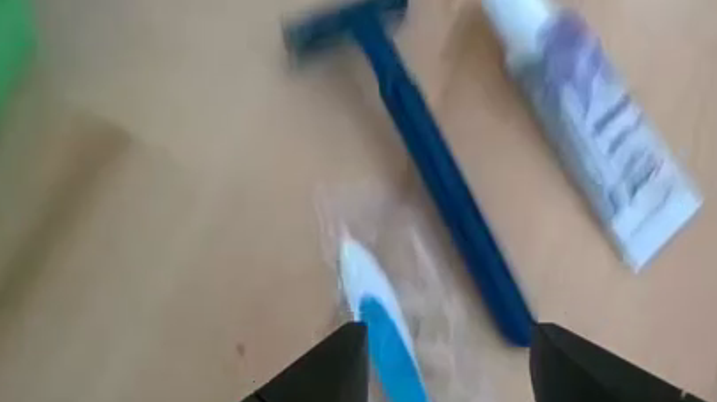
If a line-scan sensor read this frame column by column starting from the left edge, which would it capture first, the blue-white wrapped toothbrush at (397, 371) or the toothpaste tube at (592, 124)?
the blue-white wrapped toothbrush
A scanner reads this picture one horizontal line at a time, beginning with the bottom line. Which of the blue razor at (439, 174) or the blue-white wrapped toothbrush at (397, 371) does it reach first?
the blue-white wrapped toothbrush
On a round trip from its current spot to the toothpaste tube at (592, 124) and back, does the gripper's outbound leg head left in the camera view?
no
